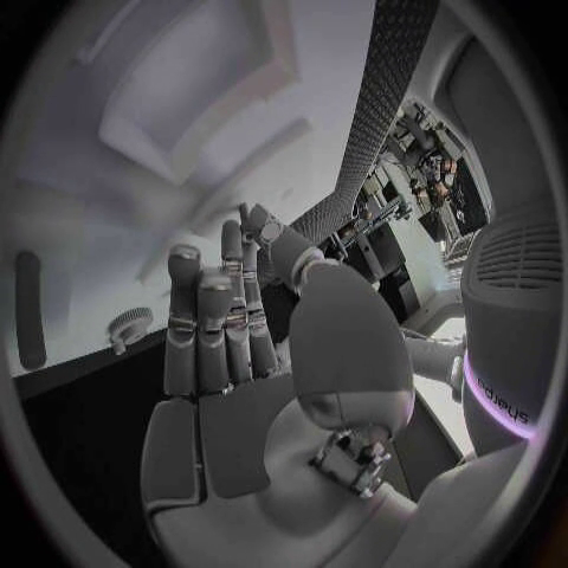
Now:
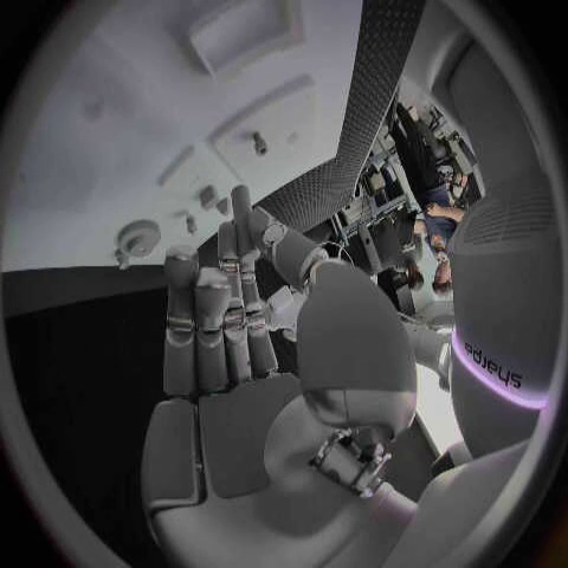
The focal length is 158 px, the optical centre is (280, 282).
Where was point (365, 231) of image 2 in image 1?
[363, 239]
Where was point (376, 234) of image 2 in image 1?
[375, 241]
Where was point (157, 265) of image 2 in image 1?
[156, 332]
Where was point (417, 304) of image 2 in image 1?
[421, 299]
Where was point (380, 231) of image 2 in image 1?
[378, 237]
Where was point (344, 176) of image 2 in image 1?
[343, 201]
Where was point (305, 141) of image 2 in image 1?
[302, 189]
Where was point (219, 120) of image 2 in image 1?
[194, 202]
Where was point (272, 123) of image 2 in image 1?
[262, 186]
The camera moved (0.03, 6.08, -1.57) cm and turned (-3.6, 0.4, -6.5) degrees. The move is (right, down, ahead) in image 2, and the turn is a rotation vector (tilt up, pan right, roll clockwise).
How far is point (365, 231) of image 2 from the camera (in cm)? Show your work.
Match in image 1: (363, 239)
Lens distortion: too large to triangulate
Depth by eye ≈ 114.3 cm
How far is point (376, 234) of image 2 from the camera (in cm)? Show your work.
Match in image 1: (375, 241)
Lens distortion: too large to triangulate
Depth by eye ≈ 113.7 cm
